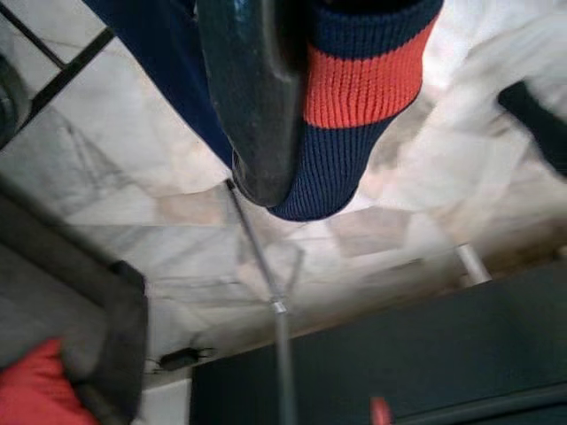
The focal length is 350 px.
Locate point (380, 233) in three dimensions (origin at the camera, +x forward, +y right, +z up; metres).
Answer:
(1.183, 0.322, -0.047)

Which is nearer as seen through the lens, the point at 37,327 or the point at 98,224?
the point at 37,327

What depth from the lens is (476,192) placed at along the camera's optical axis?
1084 mm

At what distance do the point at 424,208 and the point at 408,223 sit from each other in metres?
0.076

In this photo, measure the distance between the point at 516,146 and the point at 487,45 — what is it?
0.339m

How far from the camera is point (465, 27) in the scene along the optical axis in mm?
720

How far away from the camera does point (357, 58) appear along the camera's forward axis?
60mm

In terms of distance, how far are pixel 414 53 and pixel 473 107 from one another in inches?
37.12

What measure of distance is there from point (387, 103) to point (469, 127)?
97.8cm

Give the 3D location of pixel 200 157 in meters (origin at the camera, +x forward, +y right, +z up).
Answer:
(0.876, -0.206, 0.154)

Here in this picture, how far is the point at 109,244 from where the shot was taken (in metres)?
1.062

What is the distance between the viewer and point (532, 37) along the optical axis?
757mm

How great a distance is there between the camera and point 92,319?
87.5 cm

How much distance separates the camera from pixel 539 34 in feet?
2.474

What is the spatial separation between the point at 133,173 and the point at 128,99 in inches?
7.73

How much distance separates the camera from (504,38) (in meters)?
0.748

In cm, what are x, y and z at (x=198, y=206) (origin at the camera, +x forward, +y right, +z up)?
(99.3, -24.1, 3.5)

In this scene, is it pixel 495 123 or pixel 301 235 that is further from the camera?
pixel 301 235

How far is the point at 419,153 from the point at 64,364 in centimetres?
100.6

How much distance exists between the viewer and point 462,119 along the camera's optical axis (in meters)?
0.880

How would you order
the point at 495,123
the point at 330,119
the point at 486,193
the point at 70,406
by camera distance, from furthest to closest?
1. the point at 486,193
2. the point at 495,123
3. the point at 70,406
4. the point at 330,119

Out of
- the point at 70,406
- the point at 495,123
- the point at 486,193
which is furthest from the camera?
the point at 486,193

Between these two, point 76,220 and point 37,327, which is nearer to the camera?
point 37,327
